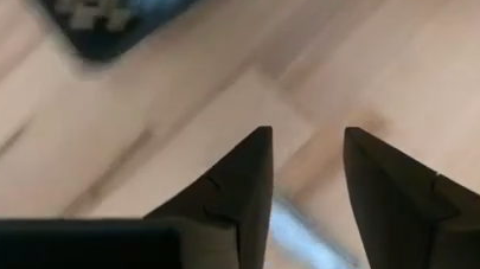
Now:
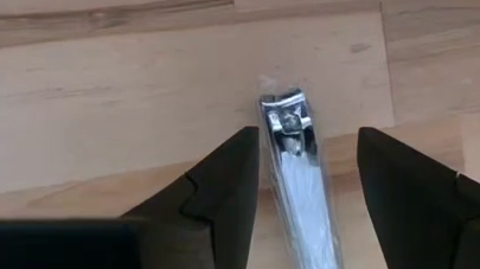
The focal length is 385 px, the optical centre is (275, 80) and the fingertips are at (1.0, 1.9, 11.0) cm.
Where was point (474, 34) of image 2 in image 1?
[329, 32]
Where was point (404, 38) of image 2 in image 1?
[283, 71]
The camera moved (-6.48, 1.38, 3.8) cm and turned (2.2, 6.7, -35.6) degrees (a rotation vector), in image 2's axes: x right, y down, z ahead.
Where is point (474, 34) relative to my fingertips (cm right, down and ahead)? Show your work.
Same point in image 1: (329, 32)
Lens distortion: small
Corrected for the turn = (329, 32) rotated by (-2.2, -6.7, 35.6) degrees = (299, 73)
Disparity in x = 299 − 474 = -175 px
Pixels from centre = 299 − 275 = 24 px
Depth = (focal length × move right − pixels from centre × move ahead) ÷ disparity = (385 × (-6.48) − 24 × 3.8) ÷ (-175) = (-2494.8 − 91.2) ÷ (-175) = -2586 ÷ (-175) = 14.8 cm
Right of the camera = (x − centre x) × depth ÷ focal length = (474 − 275) × 14.8 ÷ 385 = 7.6 cm
Down from the camera = (y − centre y) × depth ÷ focal length = (34 − 80) × 14.8 ÷ 385 = -1.8 cm
From the fingertips = (right, down, depth) − fingertips = (7.6, -1.8, 14.8) − (1.0, 1.9, 11.0) = (6.6, -3.7, 3.8) cm
Would the fingertips close on that exact spot? no
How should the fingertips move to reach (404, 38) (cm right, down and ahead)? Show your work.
Same point in image 1: (283, 71)
Lens distortion: small
Corrected for the turn = (283, 71) rotated by (-2.2, -6.7, 35.6) degrees = (240, 78)
Disparity in x = 240 − 404 = -164 px
Pixels from centre = 240 − 275 = -35 px
Depth = (focal length × move right − pixels from centre × move ahead) ÷ disparity = (385 × (-6.48) − (-35) × 3.8) ÷ (-164) = (-2494.8 − (-133)) ÷ (-164) = -2361.8 ÷ (-164) = 14.4 cm
Right of the camera = (x − centre x) × depth ÷ focal length = (404 − 275) × 14.4 ÷ 385 = 4.8 cm
Down from the camera = (y − centre y) × depth ÷ focal length = (38 − 80) × 14.4 ÷ 385 = -1.6 cm
From the fingertips = (right, down, depth) − fingertips = (4.8, -1.6, 14.4) − (1.0, 1.9, 11.0) = (3.8, -3.5, 3.4) cm
Would the fingertips close on that exact spot? no
